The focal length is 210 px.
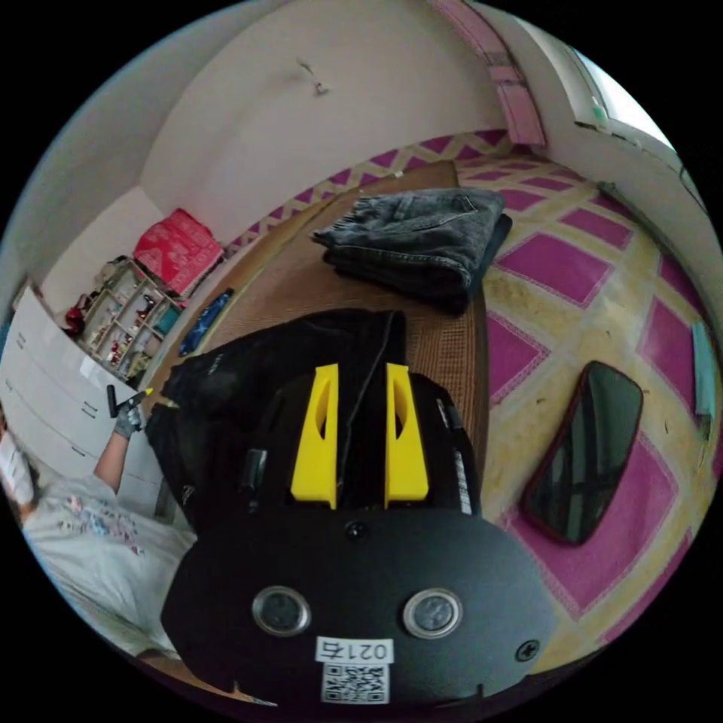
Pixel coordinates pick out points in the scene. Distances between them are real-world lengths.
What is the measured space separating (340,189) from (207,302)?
1.607m

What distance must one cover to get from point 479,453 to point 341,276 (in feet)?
1.875

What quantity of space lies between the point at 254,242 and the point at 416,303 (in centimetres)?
261.7

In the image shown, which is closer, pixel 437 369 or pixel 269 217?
pixel 437 369

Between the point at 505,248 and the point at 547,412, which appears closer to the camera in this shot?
the point at 547,412

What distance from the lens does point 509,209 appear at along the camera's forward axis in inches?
18.55

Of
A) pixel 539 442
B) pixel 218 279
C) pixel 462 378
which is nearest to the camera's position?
pixel 539 442

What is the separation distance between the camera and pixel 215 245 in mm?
2361

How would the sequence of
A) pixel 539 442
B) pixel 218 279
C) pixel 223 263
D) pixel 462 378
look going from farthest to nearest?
pixel 223 263 → pixel 218 279 → pixel 462 378 → pixel 539 442

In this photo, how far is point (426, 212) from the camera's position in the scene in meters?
0.400

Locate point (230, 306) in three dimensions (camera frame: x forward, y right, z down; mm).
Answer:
(1010, -740, -347)

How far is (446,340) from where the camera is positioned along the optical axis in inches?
12.95

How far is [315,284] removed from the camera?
2.158 ft

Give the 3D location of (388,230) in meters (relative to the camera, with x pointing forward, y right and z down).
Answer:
(0.391, 0.047, -0.290)

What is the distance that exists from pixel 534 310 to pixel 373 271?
0.304 metres

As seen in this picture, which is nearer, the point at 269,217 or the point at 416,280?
the point at 416,280

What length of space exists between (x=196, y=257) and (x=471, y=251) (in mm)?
3494

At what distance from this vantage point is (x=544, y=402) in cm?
22.5

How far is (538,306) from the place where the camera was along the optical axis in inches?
11.47

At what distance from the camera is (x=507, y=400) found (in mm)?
254

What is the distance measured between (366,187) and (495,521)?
200.7 cm

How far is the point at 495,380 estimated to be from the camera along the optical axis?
10.76 inches

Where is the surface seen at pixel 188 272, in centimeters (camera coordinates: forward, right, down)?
(219.6, -245.5, -135.2)
